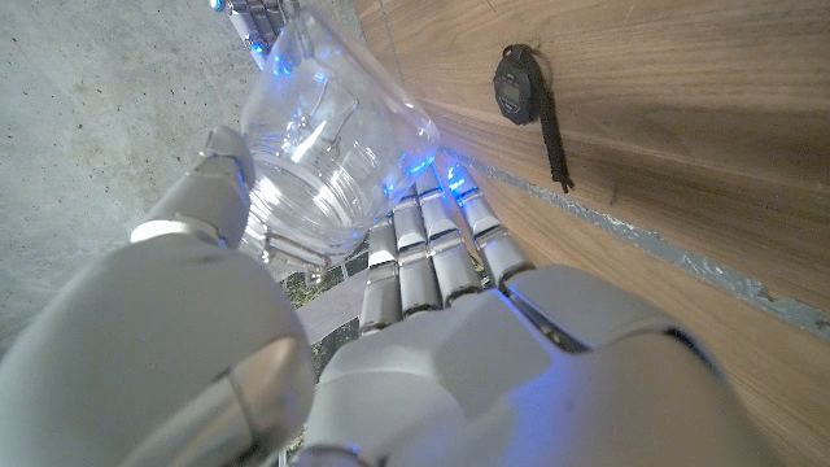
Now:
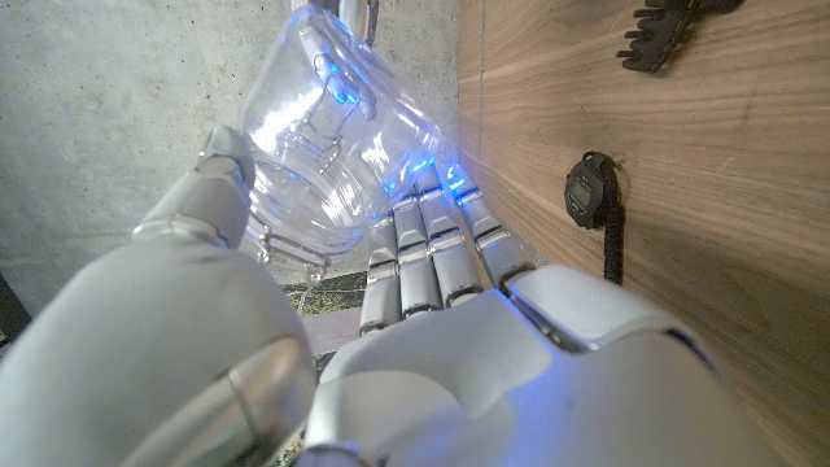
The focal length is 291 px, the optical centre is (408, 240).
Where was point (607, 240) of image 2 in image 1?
[544, 128]
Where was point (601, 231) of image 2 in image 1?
[536, 122]
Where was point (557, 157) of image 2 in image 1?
[478, 64]
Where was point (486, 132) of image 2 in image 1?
[404, 63]
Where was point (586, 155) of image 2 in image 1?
[505, 51]
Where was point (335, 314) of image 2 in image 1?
[320, 298]
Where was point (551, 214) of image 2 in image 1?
[489, 123]
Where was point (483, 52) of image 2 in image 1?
out of view
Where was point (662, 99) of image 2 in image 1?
out of view
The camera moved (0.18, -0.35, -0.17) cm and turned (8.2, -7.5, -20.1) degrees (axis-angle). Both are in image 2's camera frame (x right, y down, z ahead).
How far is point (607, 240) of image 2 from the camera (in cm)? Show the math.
Same point in image 1: (544, 128)
Lens distortion: small, but non-square pixels can throw off triangulation
Depth by eye ≈ 28.8 cm
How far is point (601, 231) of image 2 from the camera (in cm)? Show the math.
Same point in image 1: (536, 122)
Lens distortion: small, but non-square pixels can throw off triangulation
Depth by eye ≈ 31.2 cm
